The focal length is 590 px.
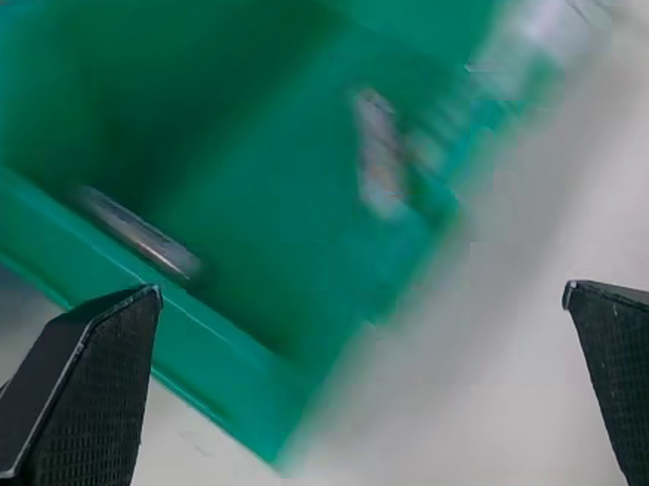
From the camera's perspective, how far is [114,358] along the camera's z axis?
77mm

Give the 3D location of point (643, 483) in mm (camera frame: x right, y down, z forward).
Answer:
(43, 33, 81)

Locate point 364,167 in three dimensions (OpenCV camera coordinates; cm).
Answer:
(1.5, -3.0, 23.5)

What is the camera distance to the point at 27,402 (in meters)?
0.060

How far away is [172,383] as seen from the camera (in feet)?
0.487

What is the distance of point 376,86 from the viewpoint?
0.262m

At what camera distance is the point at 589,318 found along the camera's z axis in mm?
98

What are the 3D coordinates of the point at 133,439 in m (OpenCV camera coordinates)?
(-0.028, 0.029, 0.083)

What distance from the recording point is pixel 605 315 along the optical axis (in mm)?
93

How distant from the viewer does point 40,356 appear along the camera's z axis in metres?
0.068

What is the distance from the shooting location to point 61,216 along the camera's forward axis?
151mm

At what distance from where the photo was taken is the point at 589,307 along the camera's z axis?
3.85 inches
